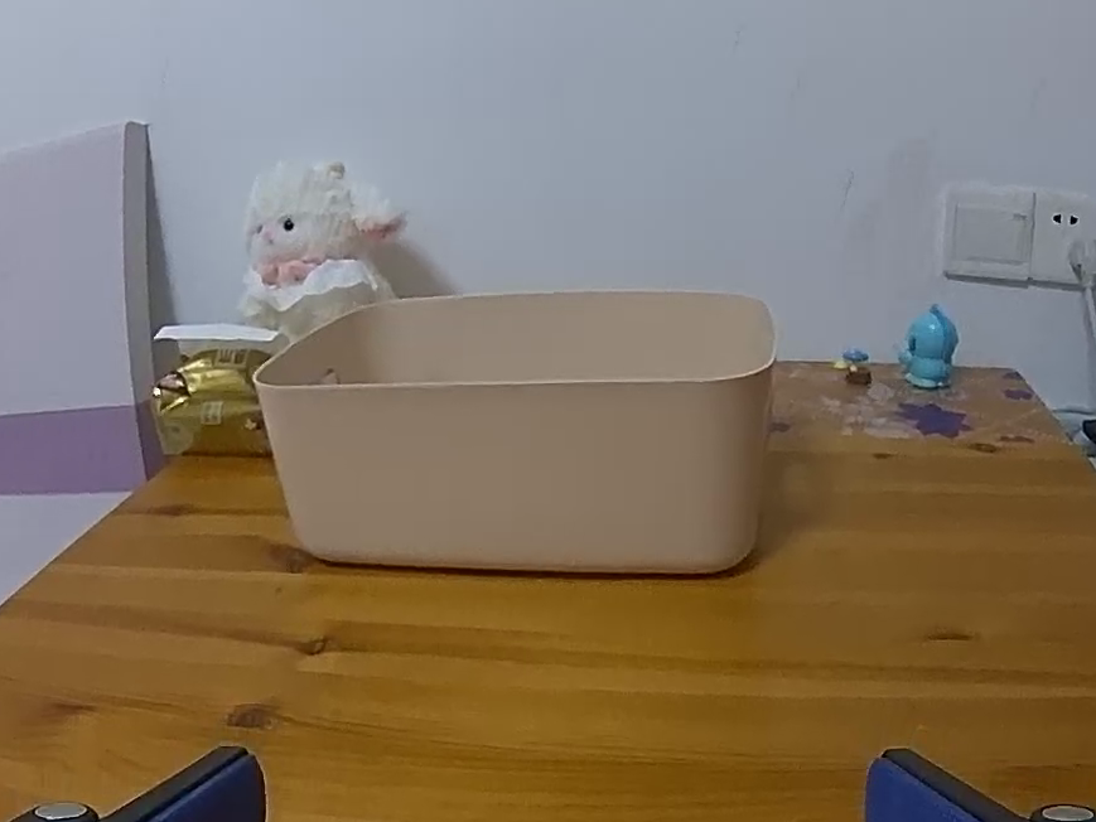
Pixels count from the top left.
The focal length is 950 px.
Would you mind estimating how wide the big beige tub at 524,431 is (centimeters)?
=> I'd put it at 27 cm.
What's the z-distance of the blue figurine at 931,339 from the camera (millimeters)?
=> It's roughly 773 mm from the lens.
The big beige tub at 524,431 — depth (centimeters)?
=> Somewhere near 48 cm.
